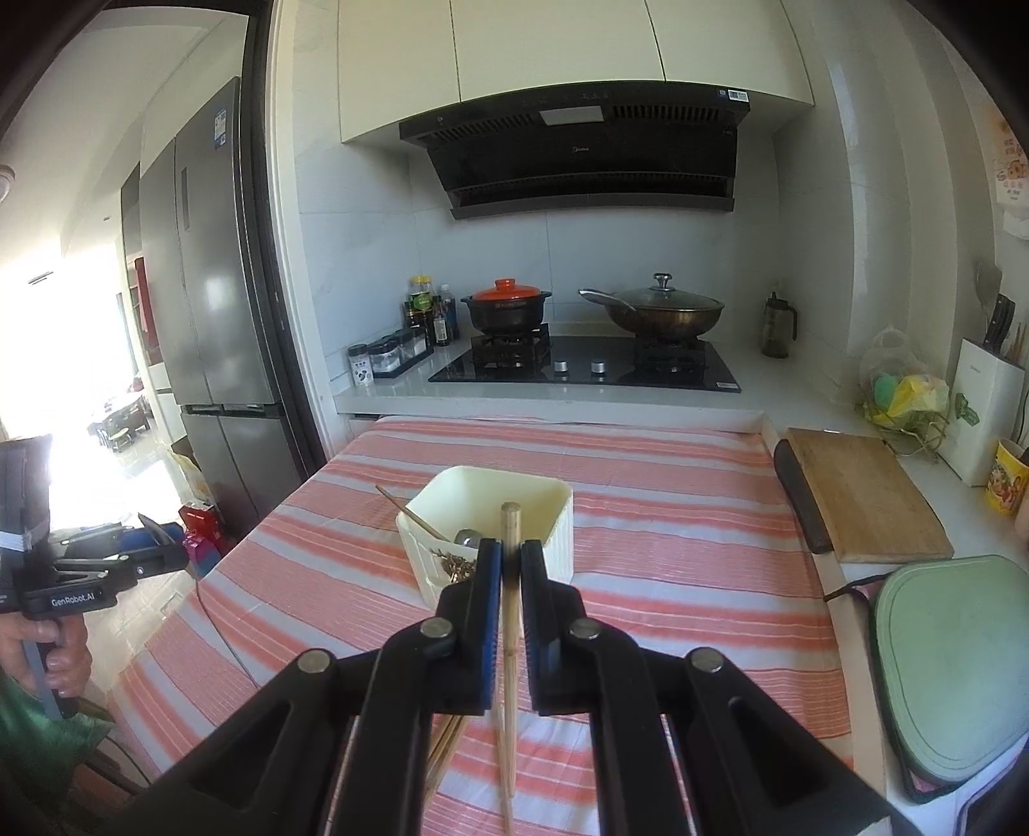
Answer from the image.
Question: To protect a centred gripper from the fridge at x=201, y=256, on which side should a bumper pad go, left or right?
Answer: left

Question: If you stood in front of the camera looking at it, would the fridge at x=201, y=256 be on your right?
Answer: yes

